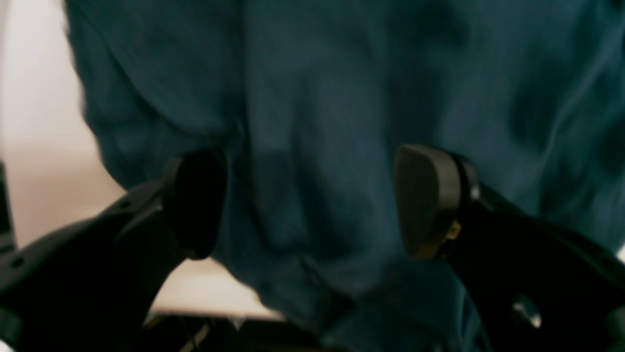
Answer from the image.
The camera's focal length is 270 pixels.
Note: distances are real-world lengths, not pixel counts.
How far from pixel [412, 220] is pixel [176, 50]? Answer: Approx. 19.9 cm
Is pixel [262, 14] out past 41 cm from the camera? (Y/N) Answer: N
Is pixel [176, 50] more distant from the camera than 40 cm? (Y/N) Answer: N
